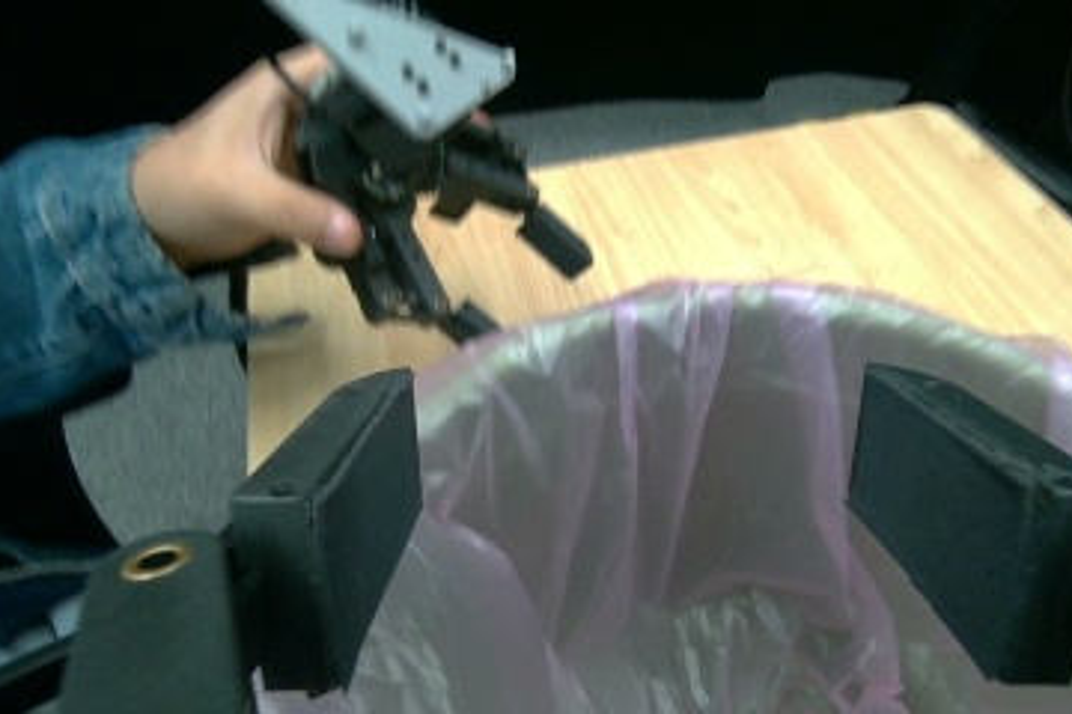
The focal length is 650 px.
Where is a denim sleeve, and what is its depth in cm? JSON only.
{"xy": [69, 298], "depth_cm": 27.4}
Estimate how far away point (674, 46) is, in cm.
134.2
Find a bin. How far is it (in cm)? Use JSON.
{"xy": [686, 376], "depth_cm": 17.5}
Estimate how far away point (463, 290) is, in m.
0.433
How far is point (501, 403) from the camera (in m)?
0.165
